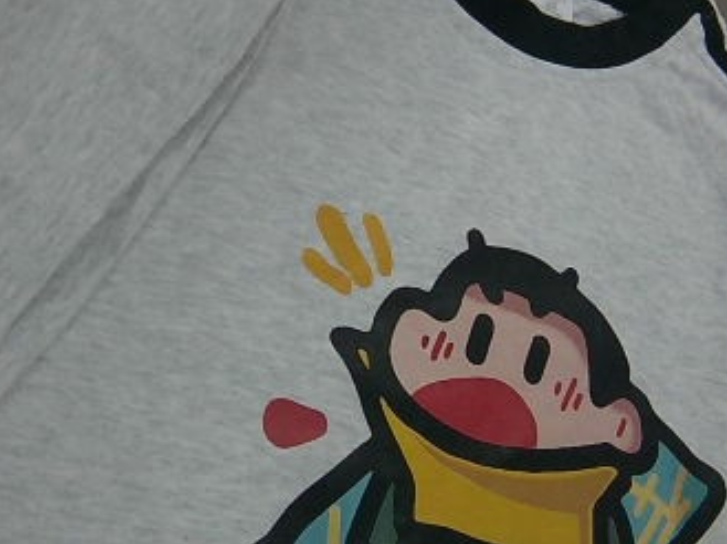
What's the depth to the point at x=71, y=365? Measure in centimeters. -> 30.3 centimeters.
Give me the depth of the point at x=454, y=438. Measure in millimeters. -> 370 millimeters.
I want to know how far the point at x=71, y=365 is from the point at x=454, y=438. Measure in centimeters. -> 14.1 centimeters.
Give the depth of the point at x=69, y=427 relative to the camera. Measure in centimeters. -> 29.8 centimeters.
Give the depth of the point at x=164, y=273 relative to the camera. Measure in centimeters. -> 32.5 centimeters.
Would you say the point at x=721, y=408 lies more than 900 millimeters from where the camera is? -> No.
